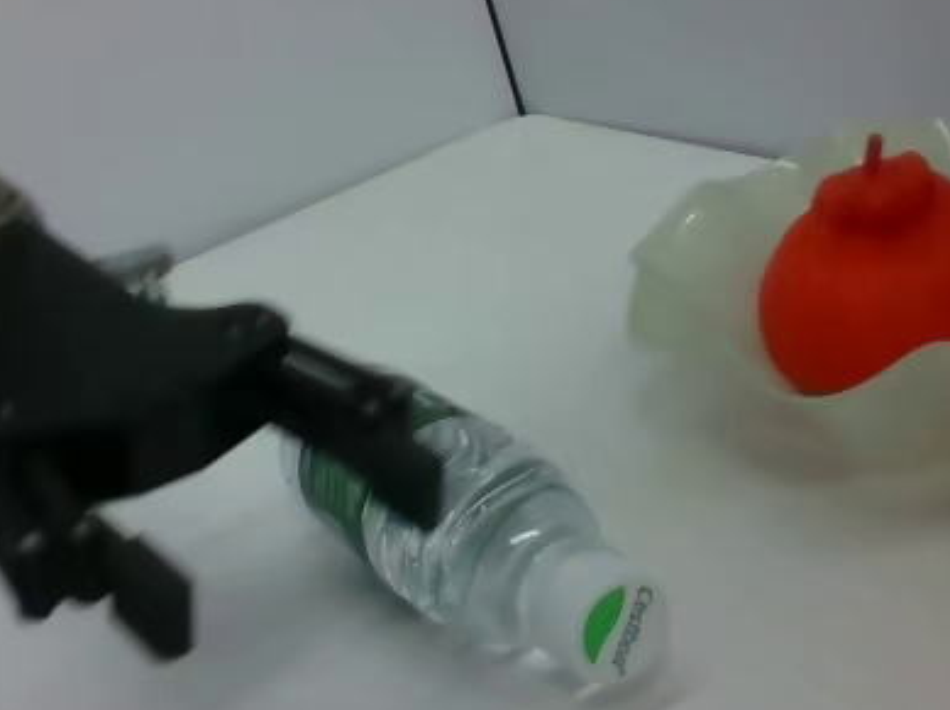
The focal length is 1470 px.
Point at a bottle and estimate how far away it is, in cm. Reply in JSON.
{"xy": [462, 533], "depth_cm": 41.6}
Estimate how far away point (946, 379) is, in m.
0.41
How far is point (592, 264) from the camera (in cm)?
69.3
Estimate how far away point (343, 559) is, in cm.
51.3
